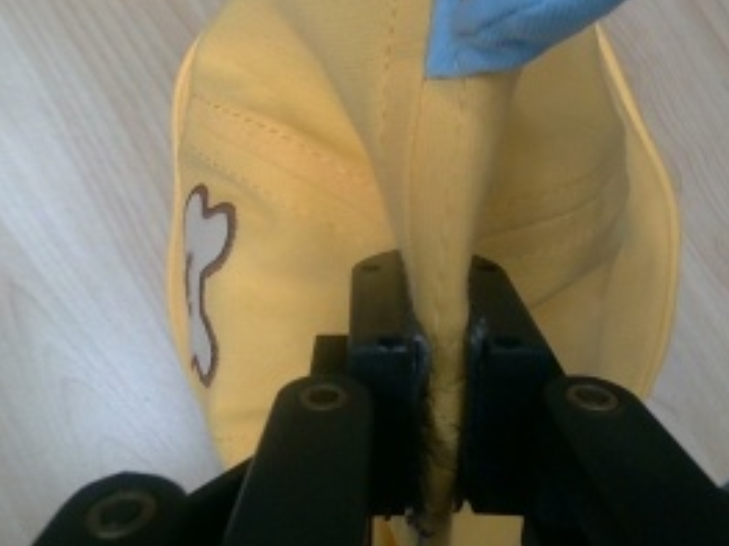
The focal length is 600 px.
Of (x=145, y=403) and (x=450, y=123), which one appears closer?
(x=450, y=123)

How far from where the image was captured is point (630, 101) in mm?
283

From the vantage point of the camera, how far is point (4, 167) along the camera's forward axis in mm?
256

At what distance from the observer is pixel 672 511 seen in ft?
0.179

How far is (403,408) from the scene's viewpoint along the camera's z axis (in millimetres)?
80

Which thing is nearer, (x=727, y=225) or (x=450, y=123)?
(x=450, y=123)

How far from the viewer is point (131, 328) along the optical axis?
259 millimetres

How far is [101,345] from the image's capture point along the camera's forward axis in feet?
0.844

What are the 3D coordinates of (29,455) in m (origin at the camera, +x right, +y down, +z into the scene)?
(-0.142, 0.077, 0.253)

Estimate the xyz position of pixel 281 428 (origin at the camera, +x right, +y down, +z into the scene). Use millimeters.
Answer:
(-9, 17, 68)

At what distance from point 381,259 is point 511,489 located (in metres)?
0.050

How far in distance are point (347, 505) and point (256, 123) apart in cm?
11.1

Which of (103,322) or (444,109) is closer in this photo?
(444,109)

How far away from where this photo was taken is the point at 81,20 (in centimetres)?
26.1

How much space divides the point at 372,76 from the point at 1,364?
0.231 metres

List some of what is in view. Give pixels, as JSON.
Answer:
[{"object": "yellow hat", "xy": [331, 164]}]

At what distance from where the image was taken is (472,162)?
0.286 feet

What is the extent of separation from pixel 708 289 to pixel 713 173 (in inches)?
2.21
